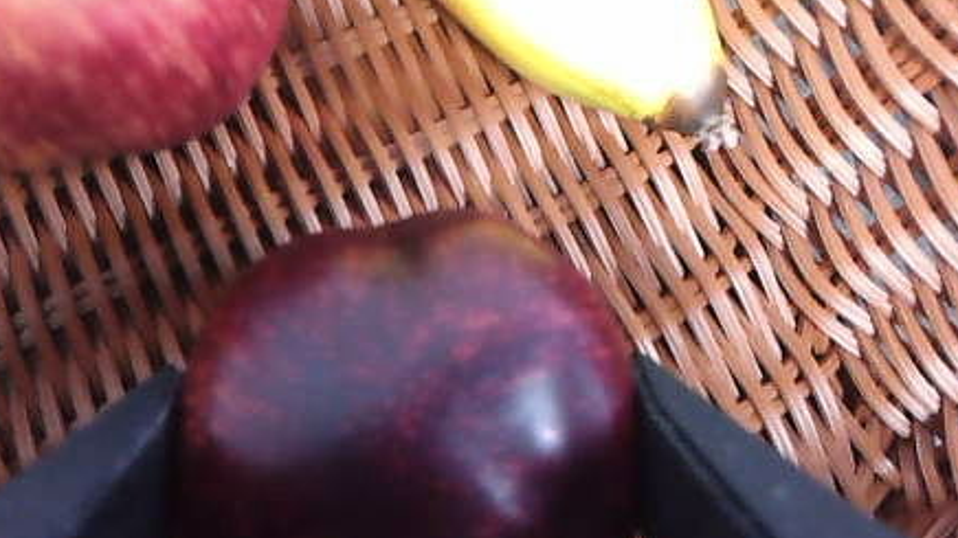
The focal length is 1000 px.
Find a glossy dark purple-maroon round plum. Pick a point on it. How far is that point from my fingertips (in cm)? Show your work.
Where the fingertips would meet: at (417, 390), depth ≈ 12.3 cm
Glossy dark purple-maroon round plum: at (405, 435), depth ≈ 10.0 cm
Forward = object depth − fingertip depth = 10.0 − 12.3 = -2.3 cm
Right of the fingertips ≈ -0.1 cm
Down from the fingertips ≈ -0.1 cm
Total distance = √(forward² + right² + down²) = √((-2.3)² + (-0.1)² + (-0.1)²) = 2.3 cm
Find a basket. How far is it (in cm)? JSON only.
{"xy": [869, 275], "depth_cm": 16.1}
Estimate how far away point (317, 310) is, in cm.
10.9
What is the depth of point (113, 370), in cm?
16.5
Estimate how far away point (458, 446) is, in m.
0.099
